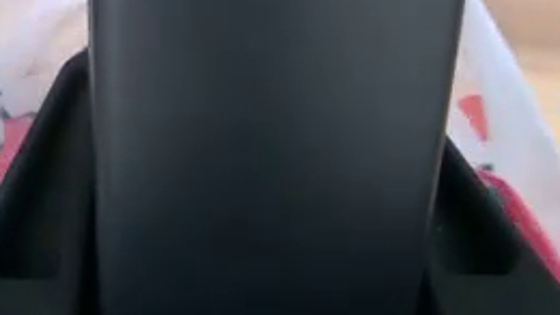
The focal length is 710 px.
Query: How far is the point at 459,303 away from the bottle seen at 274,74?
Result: 1.4 inches.
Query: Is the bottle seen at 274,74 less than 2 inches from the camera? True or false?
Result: False.
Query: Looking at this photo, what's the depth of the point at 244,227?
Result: 2.9 inches.
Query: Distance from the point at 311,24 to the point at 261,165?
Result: 0.6 inches.
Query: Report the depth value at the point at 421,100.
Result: 2.7 inches.
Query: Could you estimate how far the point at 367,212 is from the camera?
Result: 2.9 inches.
